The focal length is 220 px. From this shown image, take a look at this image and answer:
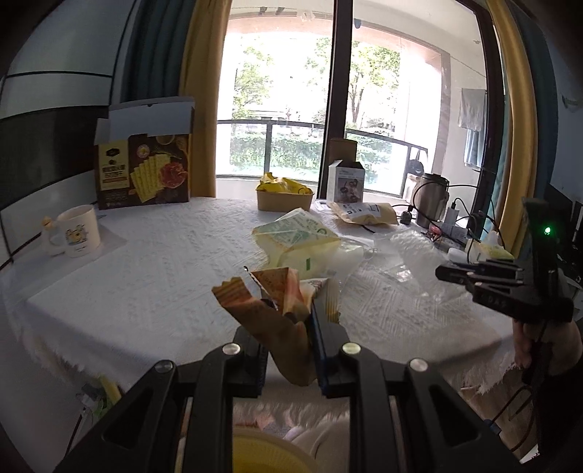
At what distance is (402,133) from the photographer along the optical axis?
2.017m

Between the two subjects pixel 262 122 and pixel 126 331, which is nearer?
pixel 126 331

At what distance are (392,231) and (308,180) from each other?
191.0 cm

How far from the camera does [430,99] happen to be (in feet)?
5.309

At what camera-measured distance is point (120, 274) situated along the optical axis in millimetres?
282

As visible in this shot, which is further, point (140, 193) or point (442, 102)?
point (442, 102)

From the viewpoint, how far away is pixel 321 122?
80.03 inches

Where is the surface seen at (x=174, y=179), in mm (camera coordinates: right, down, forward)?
(-337, -205, 585)

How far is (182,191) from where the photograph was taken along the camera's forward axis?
0.611 metres

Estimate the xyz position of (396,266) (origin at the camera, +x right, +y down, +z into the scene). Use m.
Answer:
(0.202, 0.035, 0.378)

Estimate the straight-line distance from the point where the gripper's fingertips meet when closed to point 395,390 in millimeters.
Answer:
81

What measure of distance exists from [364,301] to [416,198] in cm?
49.2

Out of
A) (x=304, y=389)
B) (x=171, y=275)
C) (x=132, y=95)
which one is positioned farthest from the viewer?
(x=132, y=95)

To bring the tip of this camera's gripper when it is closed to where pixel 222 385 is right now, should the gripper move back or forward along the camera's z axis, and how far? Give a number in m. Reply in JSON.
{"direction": "back", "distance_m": 0.072}

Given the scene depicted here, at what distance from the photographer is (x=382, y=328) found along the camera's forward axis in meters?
0.243

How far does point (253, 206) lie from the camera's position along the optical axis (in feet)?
2.078

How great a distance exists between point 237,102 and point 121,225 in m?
2.153

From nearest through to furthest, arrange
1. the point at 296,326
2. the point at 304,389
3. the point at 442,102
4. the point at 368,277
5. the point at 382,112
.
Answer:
the point at 296,326, the point at 304,389, the point at 368,277, the point at 442,102, the point at 382,112

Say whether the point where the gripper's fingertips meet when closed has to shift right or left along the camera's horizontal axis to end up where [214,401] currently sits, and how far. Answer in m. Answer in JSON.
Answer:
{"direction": "left", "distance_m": 0.021}

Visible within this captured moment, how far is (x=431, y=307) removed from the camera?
0.904 feet

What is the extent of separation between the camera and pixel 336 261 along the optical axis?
33.9cm

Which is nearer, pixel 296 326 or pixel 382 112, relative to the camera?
pixel 296 326

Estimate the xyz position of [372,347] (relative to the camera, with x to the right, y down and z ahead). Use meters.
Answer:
(0.094, 0.110, 0.217)

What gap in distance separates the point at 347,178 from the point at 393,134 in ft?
6.690

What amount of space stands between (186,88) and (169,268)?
62.2 centimetres

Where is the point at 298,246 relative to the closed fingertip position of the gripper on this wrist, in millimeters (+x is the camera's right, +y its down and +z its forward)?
(15, -36, 163)

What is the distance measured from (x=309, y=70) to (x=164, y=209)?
218.8cm
